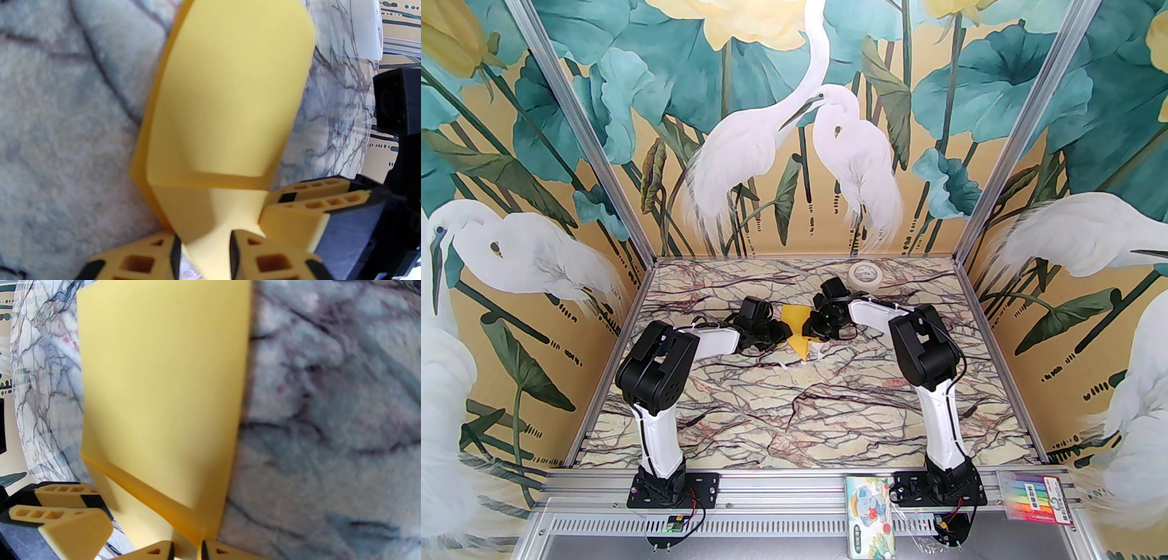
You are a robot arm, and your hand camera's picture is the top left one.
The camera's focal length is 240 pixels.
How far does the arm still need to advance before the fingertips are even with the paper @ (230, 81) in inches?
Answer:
1.3 inches
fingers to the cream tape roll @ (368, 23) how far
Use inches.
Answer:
12.0 inches
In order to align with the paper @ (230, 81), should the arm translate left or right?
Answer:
right
